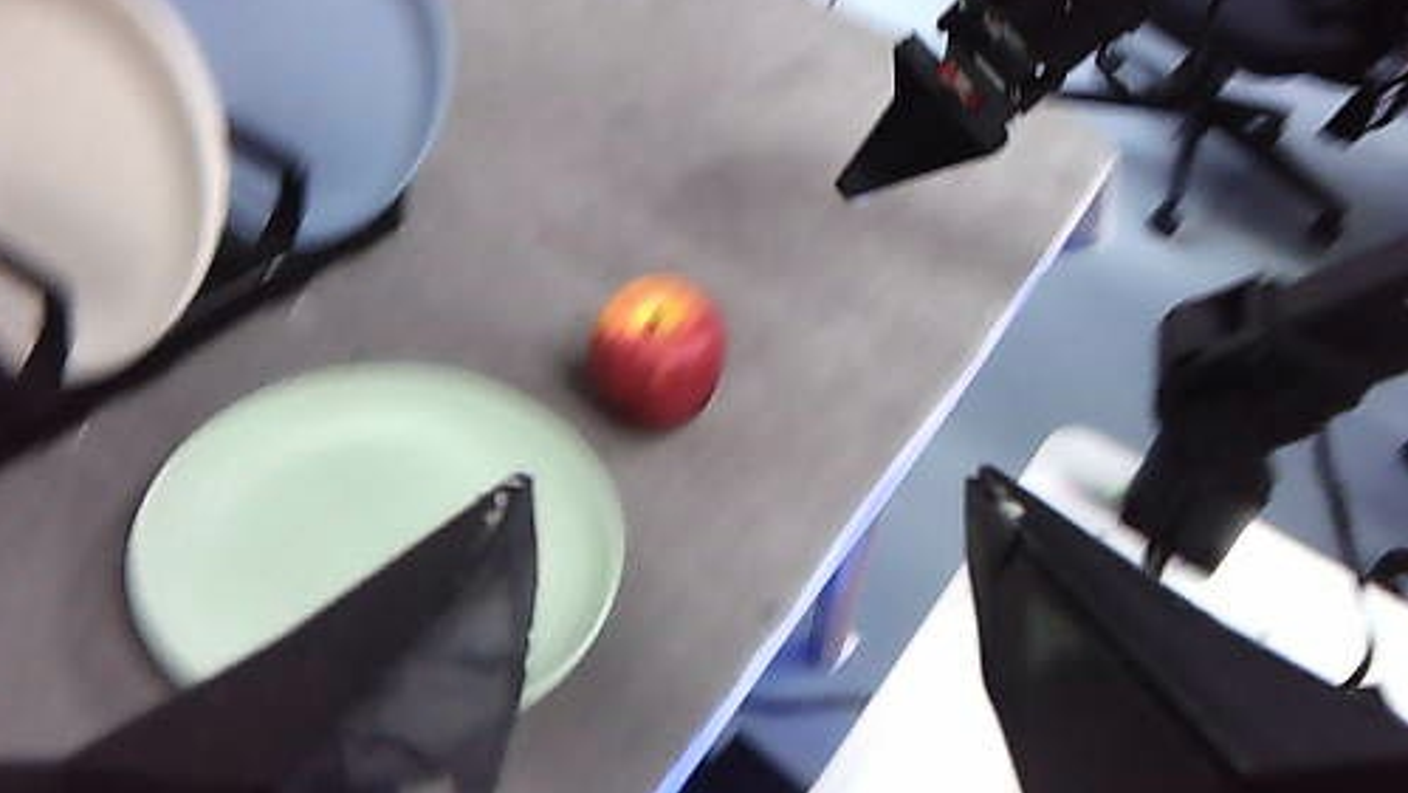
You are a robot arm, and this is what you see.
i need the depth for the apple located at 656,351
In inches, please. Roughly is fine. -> 25 in
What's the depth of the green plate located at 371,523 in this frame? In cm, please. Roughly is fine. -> 58 cm
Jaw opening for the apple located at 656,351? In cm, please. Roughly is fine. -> 7 cm
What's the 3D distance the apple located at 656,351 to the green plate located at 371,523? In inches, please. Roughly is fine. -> 6 in
